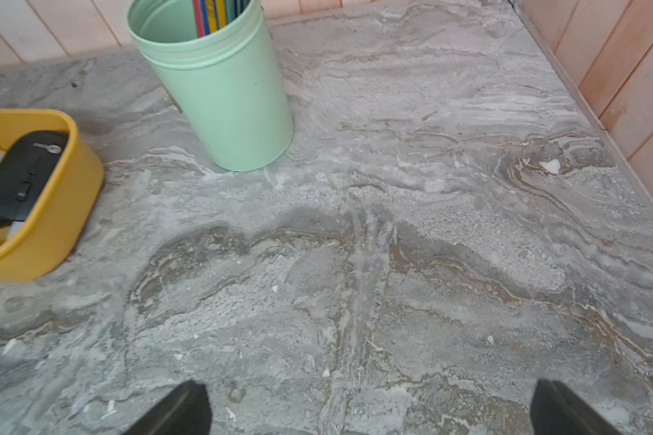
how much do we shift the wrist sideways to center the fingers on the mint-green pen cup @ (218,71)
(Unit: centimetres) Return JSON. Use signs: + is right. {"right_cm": -13.6}
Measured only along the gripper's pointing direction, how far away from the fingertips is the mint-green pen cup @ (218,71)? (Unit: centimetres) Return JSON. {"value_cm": 25.6}
